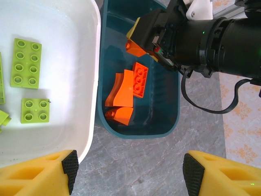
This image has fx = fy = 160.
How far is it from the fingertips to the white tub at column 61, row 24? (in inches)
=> about 9.5 inches
